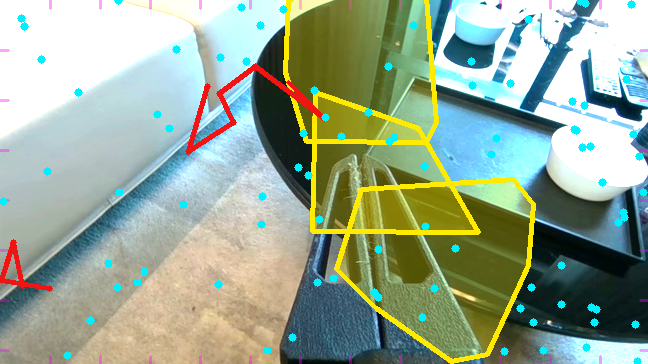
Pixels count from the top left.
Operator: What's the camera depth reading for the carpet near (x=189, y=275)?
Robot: approximately 89.0cm
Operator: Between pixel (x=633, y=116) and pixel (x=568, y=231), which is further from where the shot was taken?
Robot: pixel (x=633, y=116)
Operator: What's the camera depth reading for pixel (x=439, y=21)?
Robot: approximately 90.8cm
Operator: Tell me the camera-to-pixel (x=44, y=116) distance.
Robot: approximately 63.0cm
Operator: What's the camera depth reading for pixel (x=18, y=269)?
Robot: approximately 70.1cm
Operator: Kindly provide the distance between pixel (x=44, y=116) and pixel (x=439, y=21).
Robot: approximately 84.4cm
